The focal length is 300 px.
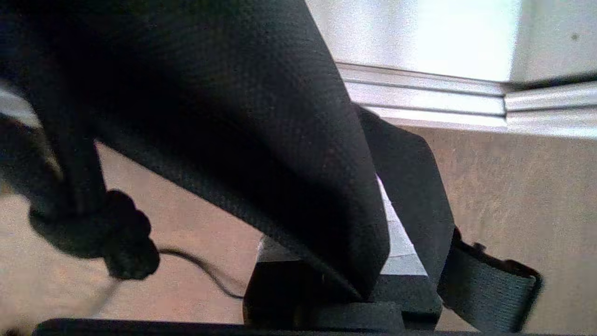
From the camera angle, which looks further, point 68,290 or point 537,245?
point 537,245

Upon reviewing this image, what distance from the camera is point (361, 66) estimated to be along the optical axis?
571 millimetres

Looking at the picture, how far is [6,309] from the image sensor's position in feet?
1.637

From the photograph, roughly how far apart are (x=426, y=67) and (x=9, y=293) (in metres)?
0.856

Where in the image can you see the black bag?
[243,122]

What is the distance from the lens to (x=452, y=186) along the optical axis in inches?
29.41

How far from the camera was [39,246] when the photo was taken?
0.509 metres

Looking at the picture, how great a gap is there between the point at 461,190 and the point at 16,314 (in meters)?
0.940

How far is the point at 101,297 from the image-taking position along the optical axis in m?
0.538

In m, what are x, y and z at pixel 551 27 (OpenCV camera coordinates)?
(0.488, -0.278, 0.579)

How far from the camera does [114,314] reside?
55.0cm

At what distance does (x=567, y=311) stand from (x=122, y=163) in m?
1.247

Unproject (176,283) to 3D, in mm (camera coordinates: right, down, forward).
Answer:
(-237, 215, 574)

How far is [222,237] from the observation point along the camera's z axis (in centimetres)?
59.4

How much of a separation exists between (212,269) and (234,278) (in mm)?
48

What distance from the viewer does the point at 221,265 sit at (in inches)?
23.50

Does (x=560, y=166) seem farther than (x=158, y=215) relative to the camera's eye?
Yes
